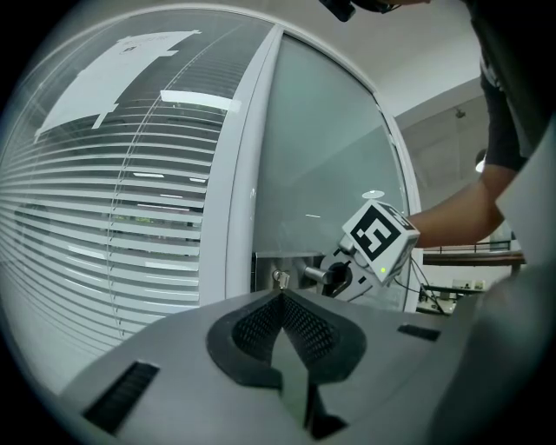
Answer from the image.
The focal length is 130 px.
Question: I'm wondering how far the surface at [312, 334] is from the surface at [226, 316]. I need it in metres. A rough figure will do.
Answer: They're about 0.05 m apart.

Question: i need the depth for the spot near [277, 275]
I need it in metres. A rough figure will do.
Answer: Depth: 0.22 m.

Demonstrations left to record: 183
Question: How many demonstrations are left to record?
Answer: There are 183 demonstrations left to record.

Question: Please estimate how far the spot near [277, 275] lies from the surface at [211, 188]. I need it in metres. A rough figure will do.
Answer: approx 0.17 m

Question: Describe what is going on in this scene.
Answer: A dark gripper points toward a glass partition with a white frame, with blinds on one side and a frosted panel beside them. On the right, a person's bare arm reaches in behind a white cube that carries a black-and-white marker. Part of a room is visible in the background.

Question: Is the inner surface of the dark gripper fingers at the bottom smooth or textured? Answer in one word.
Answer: Textured

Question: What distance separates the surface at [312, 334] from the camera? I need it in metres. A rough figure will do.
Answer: The surface at [312, 334] sits about 0.07 m away.

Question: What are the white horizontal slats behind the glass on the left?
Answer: Window blinds

